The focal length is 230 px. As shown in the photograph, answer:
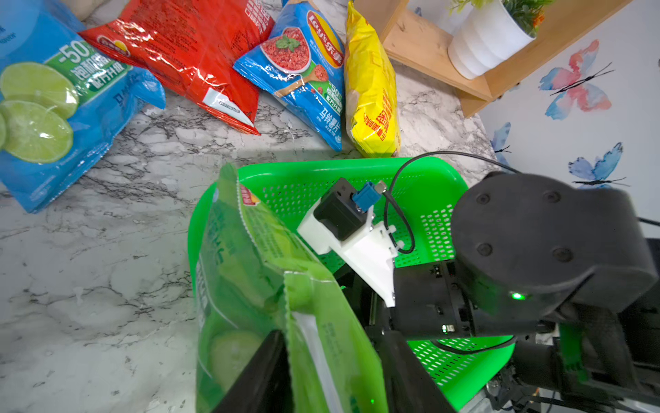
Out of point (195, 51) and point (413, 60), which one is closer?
point (195, 51)

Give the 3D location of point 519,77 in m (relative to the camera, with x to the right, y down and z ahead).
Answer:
(0.418, -0.279, 0.518)

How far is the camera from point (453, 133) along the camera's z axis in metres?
0.578

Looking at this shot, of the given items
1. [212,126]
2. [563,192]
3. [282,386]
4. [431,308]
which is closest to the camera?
[282,386]

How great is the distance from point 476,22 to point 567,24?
17.9 centimetres

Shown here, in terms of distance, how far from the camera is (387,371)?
3.28 inches

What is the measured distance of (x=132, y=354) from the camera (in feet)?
0.686

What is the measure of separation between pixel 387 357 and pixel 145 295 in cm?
24.9

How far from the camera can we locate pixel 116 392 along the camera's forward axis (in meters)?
0.198

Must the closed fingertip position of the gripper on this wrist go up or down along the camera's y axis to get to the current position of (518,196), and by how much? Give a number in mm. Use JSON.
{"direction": "up", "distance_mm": 56}

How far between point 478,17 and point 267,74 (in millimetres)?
427

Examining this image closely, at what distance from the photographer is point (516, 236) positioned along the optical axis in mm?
94

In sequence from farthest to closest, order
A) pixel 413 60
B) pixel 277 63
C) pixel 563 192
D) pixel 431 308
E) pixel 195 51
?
1. pixel 413 60
2. pixel 277 63
3. pixel 195 51
4. pixel 431 308
5. pixel 563 192

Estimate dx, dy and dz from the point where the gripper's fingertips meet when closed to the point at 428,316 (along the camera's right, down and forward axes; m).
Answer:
(0.065, 0.018, 0.065)

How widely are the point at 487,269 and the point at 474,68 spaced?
56.0 cm

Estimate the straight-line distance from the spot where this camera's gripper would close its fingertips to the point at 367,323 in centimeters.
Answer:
8.5

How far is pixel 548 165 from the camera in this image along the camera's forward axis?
599mm

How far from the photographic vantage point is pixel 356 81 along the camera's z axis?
322mm

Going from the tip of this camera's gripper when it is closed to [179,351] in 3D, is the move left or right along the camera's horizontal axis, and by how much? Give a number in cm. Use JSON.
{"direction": "left", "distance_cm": 15.0}

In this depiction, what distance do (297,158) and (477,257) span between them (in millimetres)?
292

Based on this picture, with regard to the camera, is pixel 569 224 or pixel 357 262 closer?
pixel 569 224

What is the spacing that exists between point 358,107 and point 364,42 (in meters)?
0.108

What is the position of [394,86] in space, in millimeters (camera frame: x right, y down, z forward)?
(101, -191, 380)

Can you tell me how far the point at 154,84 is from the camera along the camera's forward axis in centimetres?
23.6

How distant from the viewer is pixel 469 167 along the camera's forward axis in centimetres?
56.6

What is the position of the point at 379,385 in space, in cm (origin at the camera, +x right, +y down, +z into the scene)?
(1.6, 5.8, 8.1)
